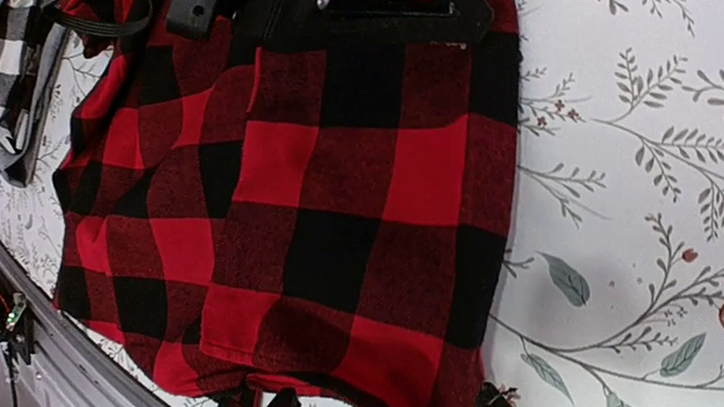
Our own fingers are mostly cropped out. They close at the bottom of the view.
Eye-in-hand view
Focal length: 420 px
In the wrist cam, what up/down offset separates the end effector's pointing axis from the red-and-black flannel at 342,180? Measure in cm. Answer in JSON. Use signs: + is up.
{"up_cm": 1.6}
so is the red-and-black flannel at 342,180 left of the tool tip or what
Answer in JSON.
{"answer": true}
